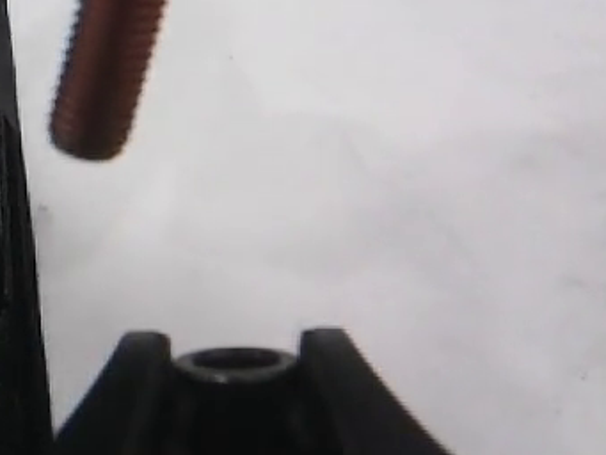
(1) What is the depth value of the point at (518,313) (millimetres)? Tell me briefly.
Solution: The camera is separated from the point at (518,313) by 311 mm.
(2) is the point at (292,132) further away than 290 mm from cam
Solution: Yes
(3) How far off is the point at (15,308) from whoever took this picture (millimetres)? Tell me briefly.
Solution: The point at (15,308) is at a depth of 351 mm.
(4) Distance, the point at (15,308) to the point at (166,422) (millimetres)? Tell me briefly.
Solution: Straight-line distance, the point at (15,308) to the point at (166,422): 265 mm.
(5) how about the point at (263,281), is it farther than 500 mm from the camera
Solution: No
(6) Could you check if the point at (166,422) is closer to the camera than 64 mm?
Solution: No
(7) At what distance from the camera does the point at (450,137) appear (millimetres)? Tell me briefly.
Solution: The range from the camera to the point at (450,137) is 372 mm.
(8) What's the distance from my viewpoint to the point at (59,240) (millimetres)? Tell me briefly.
Solution: Seen from the camera, the point at (59,240) lies at a depth of 377 mm.
